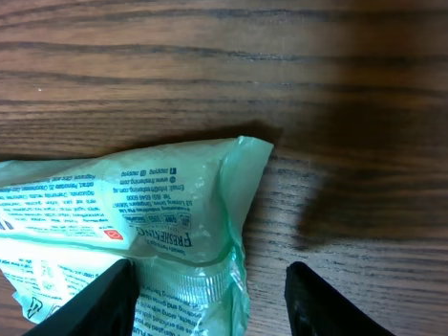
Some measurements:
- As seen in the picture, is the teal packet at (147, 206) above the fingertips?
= yes
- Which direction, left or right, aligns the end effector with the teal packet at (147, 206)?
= left
